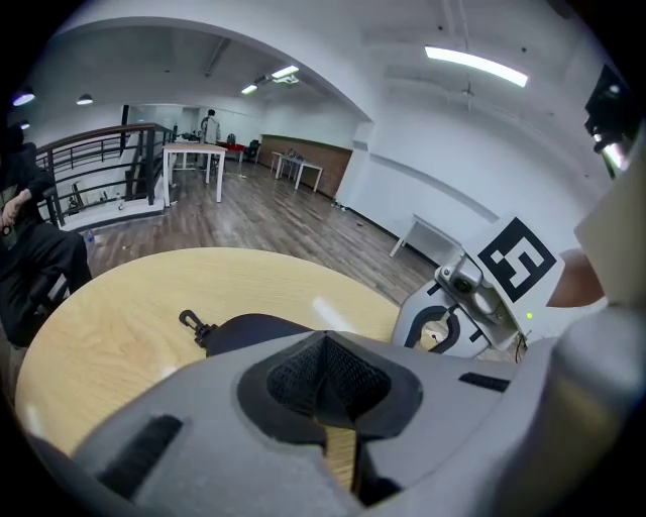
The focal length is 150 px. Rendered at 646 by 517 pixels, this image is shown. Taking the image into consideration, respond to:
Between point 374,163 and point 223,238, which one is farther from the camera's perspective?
point 374,163

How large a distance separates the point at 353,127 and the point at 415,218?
9.167 feet

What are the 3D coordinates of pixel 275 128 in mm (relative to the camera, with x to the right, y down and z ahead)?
(-1709, -4586, 4358)

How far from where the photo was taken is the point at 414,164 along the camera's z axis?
96.03 inches

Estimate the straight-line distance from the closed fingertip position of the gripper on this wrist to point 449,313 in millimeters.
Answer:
127

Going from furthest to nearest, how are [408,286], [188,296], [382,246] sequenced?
1. [382,246]
2. [408,286]
3. [188,296]

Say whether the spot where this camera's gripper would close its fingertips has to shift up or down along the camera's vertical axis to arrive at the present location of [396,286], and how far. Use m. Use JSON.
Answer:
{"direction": "down", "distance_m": 0.294}

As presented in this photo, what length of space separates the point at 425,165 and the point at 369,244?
194.5 centimetres

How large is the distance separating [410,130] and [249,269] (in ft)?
12.250

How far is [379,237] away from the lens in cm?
286.2

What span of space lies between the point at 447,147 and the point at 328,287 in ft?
11.444

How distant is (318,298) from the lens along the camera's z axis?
0.723 ft

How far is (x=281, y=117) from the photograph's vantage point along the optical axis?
4.066m

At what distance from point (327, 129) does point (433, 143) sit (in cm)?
262.4

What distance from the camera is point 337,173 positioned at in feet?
11.826

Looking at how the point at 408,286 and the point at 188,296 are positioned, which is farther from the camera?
the point at 408,286

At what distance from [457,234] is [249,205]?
11.968 ft

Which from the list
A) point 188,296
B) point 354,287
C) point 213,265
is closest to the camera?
point 188,296

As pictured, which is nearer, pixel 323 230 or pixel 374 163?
pixel 323 230

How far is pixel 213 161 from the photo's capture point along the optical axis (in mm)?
2821

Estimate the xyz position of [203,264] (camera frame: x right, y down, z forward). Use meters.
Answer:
(-0.174, 0.010, 0.189)

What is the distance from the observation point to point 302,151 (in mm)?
4039

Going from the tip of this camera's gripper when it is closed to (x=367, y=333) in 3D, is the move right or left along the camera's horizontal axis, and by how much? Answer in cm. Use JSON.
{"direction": "right", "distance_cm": 5.4}

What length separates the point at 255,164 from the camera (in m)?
5.297

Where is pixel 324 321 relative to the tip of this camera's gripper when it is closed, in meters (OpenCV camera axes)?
(-0.006, 0.031, 0.081)

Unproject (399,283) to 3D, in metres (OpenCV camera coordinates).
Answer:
(0.954, 0.327, 1.786)

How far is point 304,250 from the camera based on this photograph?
1.635 meters
